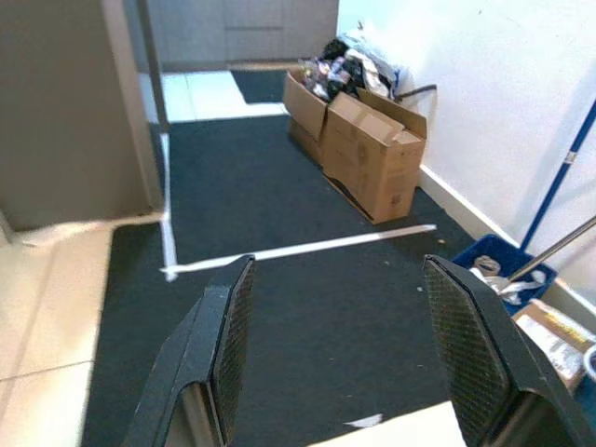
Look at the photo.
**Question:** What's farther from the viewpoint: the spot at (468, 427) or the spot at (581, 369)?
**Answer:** spot at (581, 369)

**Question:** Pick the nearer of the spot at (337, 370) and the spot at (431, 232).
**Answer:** spot at (337, 370)

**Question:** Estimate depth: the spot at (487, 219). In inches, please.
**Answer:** 51.5

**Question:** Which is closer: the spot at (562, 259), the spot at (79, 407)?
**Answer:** spot at (79, 407)

